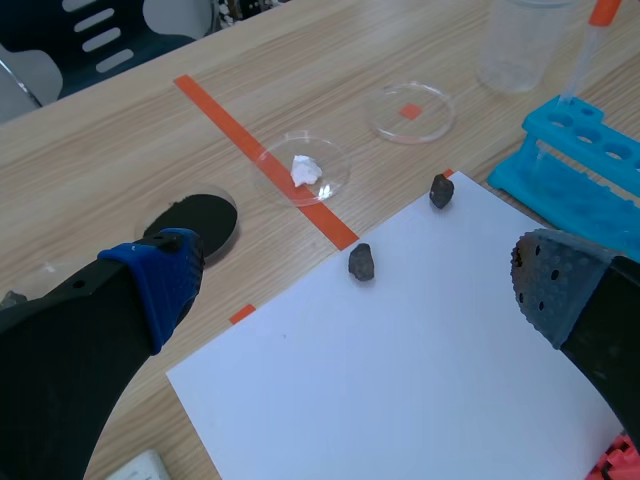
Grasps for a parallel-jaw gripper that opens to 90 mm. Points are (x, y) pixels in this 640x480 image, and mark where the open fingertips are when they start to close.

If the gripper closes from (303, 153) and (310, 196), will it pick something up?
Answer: Yes

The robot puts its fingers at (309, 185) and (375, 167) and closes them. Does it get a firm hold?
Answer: No

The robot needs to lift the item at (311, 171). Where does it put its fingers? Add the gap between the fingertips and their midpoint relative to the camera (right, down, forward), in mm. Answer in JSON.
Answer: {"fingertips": [[280, 177], [332, 170]], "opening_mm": 48, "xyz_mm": [-16, -68, 364]}

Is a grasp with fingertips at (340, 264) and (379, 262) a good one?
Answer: Yes

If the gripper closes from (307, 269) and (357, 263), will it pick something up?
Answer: No

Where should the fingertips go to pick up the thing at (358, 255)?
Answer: [[335, 268], [385, 263]]

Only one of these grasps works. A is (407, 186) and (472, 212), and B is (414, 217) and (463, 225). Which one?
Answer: A

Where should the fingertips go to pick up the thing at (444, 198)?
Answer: [[417, 193], [463, 199]]

